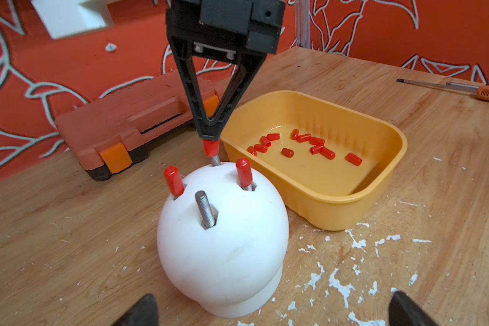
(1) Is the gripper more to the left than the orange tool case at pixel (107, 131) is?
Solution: no
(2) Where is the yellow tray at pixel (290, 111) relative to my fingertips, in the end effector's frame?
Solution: The fingertips will meet the yellow tray at pixel (290, 111) after a gripper-frame move of 1.4 inches to the right, 1.7 inches down and 14.9 inches forward.
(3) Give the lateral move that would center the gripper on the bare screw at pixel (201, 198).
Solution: Probably 1.9 inches to the left.
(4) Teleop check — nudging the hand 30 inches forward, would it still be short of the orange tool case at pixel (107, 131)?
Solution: no
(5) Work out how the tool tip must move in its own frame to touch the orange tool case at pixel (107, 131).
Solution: It's 10.3 inches to the left, 2.3 inches down and 12.8 inches forward in the gripper's frame.
